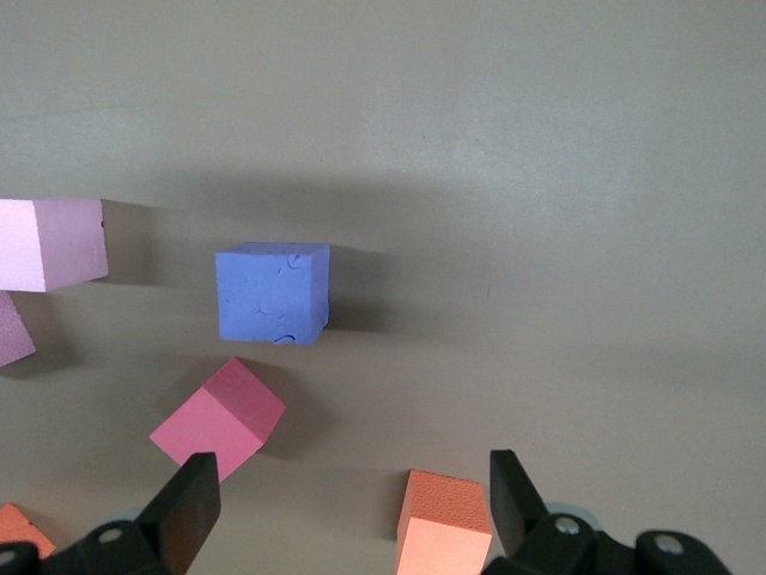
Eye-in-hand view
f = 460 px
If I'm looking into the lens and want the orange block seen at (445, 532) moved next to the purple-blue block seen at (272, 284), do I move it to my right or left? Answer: right
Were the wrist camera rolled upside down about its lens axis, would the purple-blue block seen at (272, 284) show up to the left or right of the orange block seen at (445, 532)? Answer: right
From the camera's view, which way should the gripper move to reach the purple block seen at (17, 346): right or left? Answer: left
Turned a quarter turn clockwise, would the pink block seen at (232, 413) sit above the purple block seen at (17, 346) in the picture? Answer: no
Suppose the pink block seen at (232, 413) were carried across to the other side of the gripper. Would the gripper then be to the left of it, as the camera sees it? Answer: yes
